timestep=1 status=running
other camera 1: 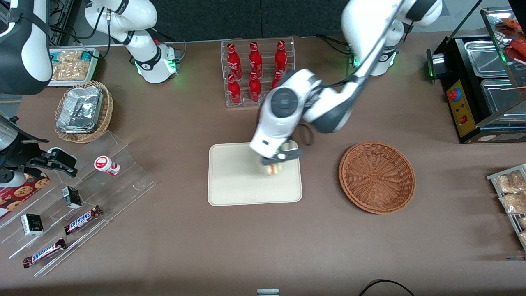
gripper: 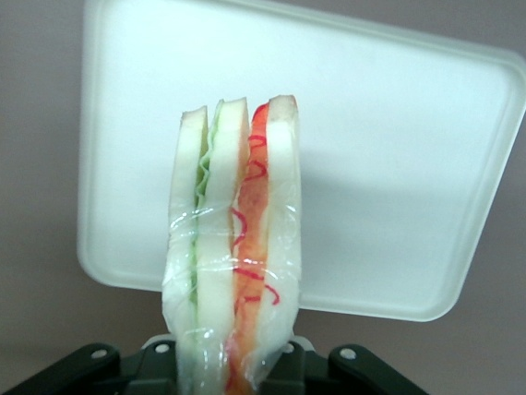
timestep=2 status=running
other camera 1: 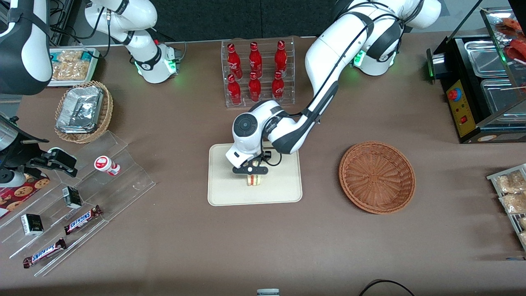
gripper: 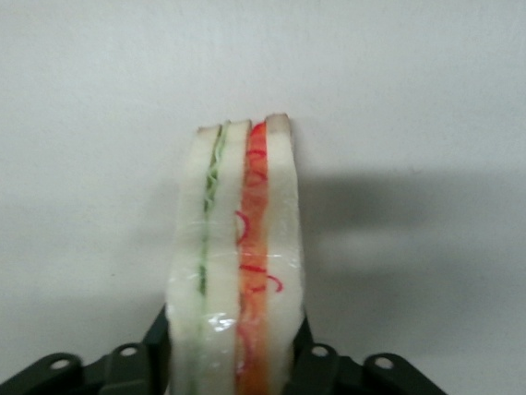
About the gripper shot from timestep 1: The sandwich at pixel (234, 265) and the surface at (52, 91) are 27.9 cm apart.
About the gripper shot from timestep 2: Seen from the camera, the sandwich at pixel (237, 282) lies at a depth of 12.9 cm.
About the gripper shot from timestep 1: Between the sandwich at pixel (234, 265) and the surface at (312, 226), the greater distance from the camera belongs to the surface at (312, 226).
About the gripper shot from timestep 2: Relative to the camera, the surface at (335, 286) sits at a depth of 20.0 cm.
